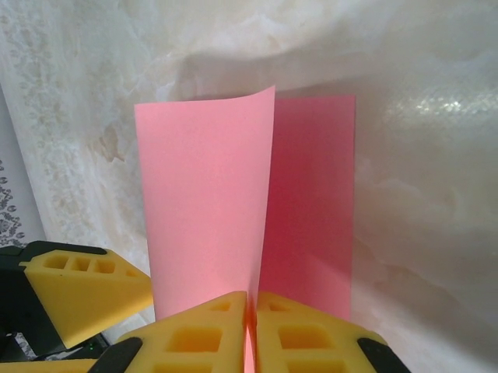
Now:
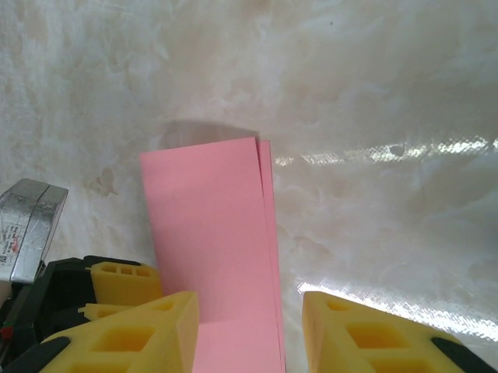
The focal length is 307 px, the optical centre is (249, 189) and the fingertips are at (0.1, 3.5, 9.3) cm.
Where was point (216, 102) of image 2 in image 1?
[257, 25]
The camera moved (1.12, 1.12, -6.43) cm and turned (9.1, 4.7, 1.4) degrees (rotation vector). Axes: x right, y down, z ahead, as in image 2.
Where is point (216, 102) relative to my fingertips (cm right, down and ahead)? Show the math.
In image 1: (257, 25)
Lens distortion: small
With the camera's turn undone = (257, 25) rotated by (-9.1, -4.7, -1.4) degrees = (229, 83)
Shift in y = 83 - 102 = -19 px
Pixels from centre = 83 - 189 = -106 px
Depth = (focal length * move down - pixels from centre * move ahead) / shift = (307 * 1.12 - (-106) * (-6.43)) / (-19) = (343.84 - 681.58) / (-19) = -337.74 / (-19) = 17.8 cm
Right of the camera = (x - centre x) * depth / focal length = (216 - 249) * 17.8 / 307 = -1.9 cm
Down from the camera = (y - centre y) * depth / focal length = (102 - 189) * 17.8 / 307 = -5.0 cm
Offset = (right, down, depth) - fingertips = (-1.9, -5.0, 17.8) - (0.1, 3.5, 9.3) = (-2.0, -8.5, 8.5) cm
Would the fingertips close on that exact spot? no
